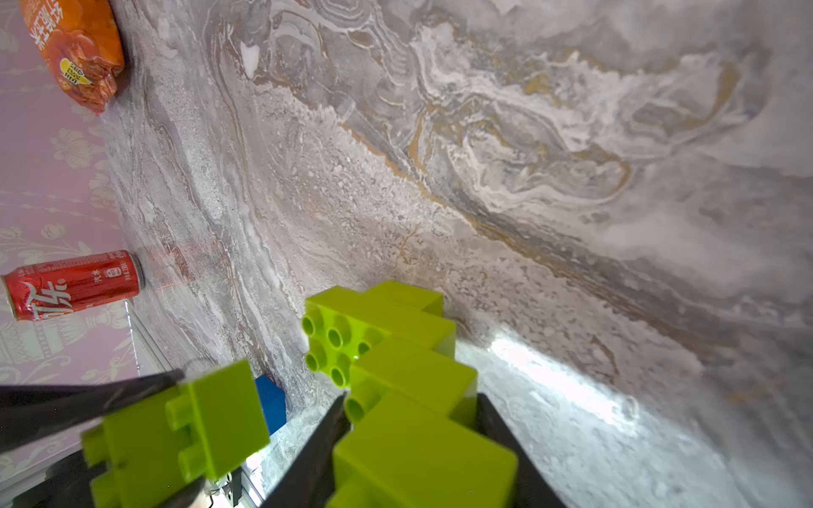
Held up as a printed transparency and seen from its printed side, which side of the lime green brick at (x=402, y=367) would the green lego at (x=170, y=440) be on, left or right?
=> left
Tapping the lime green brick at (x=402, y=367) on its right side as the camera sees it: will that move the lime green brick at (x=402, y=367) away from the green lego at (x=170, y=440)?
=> no
